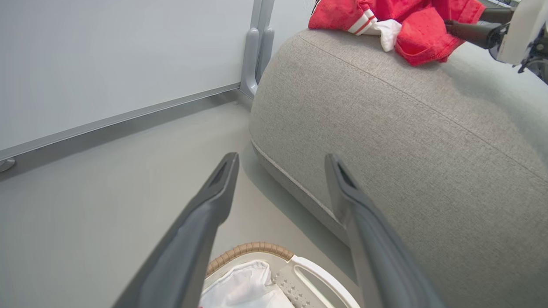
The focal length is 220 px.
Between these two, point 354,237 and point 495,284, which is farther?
point 495,284

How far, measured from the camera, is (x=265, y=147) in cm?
40.9

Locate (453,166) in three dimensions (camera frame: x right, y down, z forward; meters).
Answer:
(0.197, 0.014, 0.226)

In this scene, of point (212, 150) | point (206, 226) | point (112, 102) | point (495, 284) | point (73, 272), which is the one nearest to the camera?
point (206, 226)

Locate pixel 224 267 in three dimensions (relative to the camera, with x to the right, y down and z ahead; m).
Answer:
(-0.058, 0.136, 0.257)

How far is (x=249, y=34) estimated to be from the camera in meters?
0.56

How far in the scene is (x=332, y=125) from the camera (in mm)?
294

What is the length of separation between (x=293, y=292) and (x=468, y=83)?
356mm

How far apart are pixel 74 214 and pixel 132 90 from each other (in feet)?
0.84

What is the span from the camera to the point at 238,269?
0.27 metres

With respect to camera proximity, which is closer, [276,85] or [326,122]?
[326,122]

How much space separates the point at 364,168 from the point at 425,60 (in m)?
0.15

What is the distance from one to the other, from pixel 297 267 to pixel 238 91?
63.1 cm

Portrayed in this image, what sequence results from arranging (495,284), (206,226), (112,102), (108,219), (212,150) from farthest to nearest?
(212,150) > (112,102) > (108,219) > (495,284) > (206,226)

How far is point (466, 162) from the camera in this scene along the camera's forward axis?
22.1 centimetres

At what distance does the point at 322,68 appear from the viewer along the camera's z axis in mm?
293

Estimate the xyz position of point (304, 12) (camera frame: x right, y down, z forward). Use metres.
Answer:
(0.100, -0.464, 0.672)

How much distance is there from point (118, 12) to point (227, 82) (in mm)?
319

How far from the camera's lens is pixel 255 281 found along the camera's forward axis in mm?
281

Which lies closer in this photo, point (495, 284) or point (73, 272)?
point (495, 284)

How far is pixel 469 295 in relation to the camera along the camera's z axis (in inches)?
9.96

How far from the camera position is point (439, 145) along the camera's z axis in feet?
0.76

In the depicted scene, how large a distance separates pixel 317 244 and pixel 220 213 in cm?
41.0
